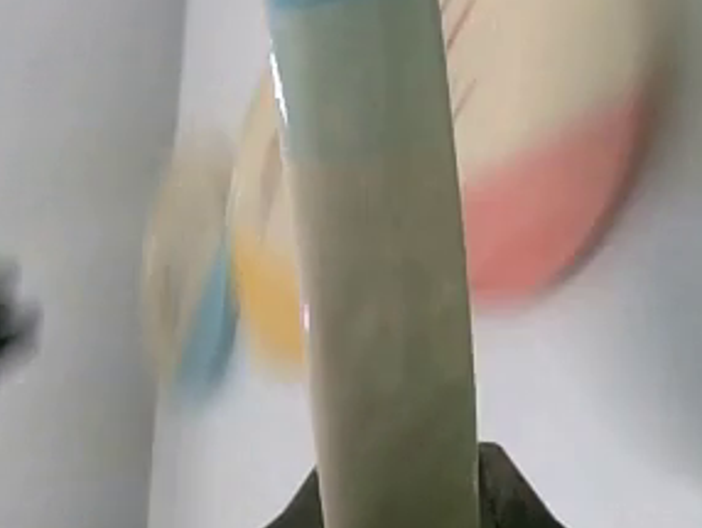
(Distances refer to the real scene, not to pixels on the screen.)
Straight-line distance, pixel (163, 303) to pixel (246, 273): 0.190 metres.
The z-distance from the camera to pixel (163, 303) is 0.861 metres.
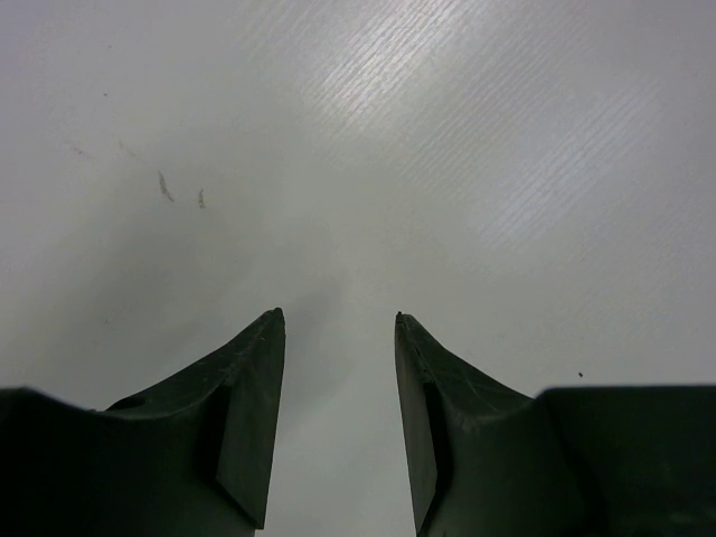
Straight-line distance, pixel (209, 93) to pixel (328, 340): 0.131 metres.
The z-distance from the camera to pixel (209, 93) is 0.190 metres.
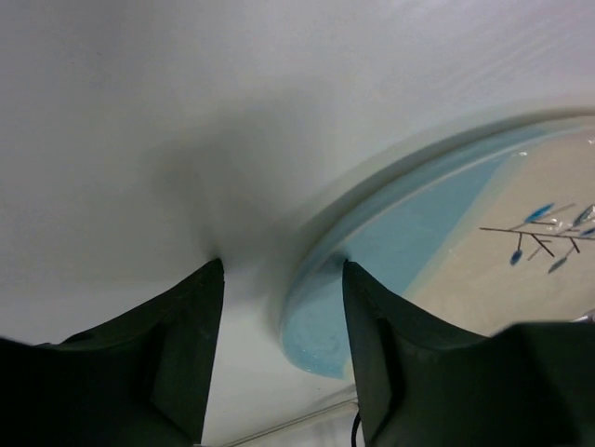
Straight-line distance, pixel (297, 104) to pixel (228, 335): 0.136 metres.
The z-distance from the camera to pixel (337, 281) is 0.159 metres.
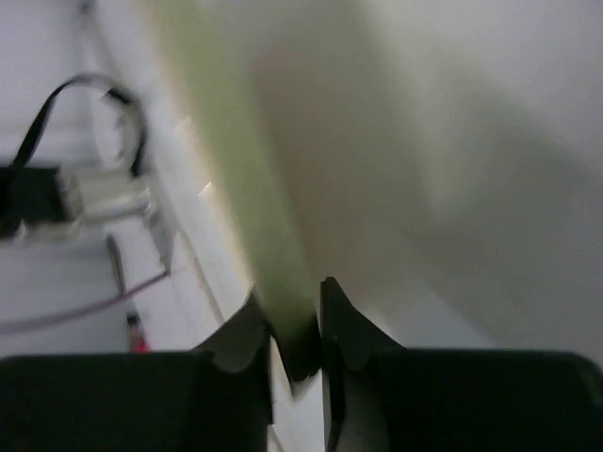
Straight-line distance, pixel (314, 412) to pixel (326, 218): 0.136 metres.
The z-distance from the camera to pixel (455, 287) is 0.128 metres.
